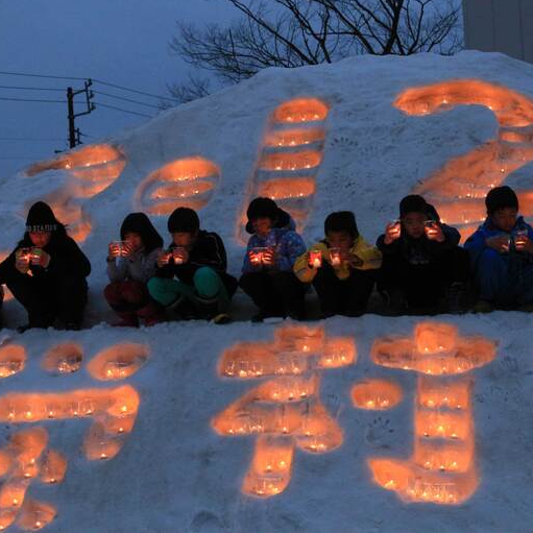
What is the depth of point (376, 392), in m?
4.730
